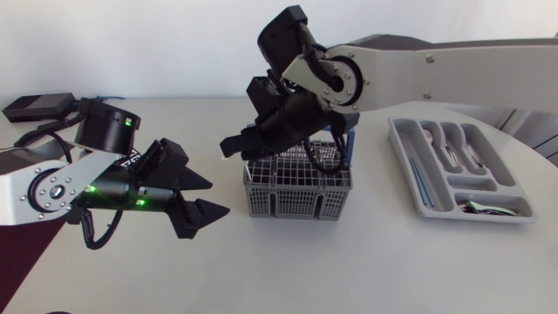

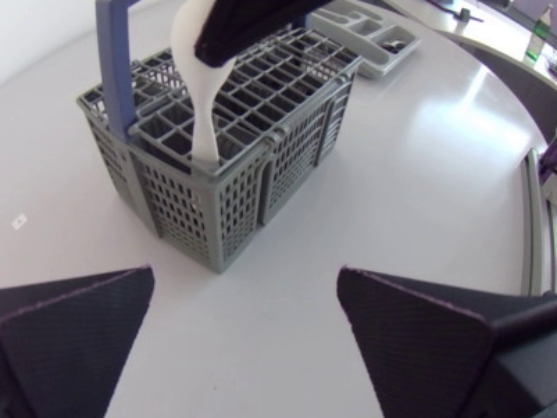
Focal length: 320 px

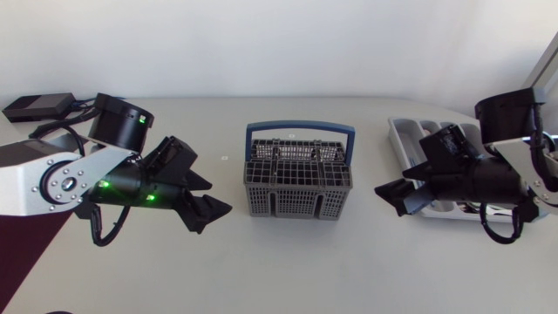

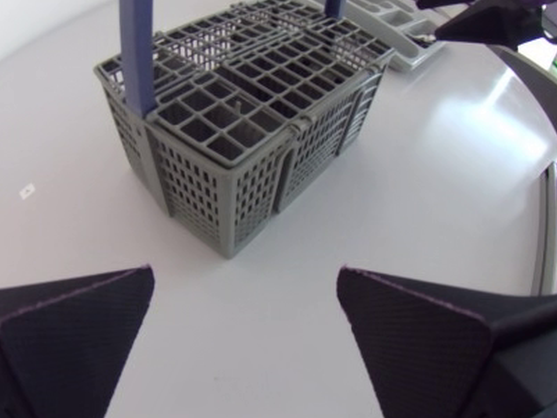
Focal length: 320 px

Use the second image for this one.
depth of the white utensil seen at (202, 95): 12.3 cm.
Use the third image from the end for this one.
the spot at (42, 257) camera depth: 23.6 cm.
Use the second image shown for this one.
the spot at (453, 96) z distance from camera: 50.0 cm.
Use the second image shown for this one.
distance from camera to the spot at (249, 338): 22.8 cm.
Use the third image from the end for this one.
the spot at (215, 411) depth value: 19.1 cm.
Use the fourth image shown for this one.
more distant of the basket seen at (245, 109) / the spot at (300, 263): The spot at (300, 263).
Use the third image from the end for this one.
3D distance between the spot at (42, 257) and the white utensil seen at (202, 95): 24.3 cm.
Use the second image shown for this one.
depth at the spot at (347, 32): 50.6 cm.
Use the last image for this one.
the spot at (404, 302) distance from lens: 7.1 cm.
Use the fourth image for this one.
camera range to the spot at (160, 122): 16.0 cm.
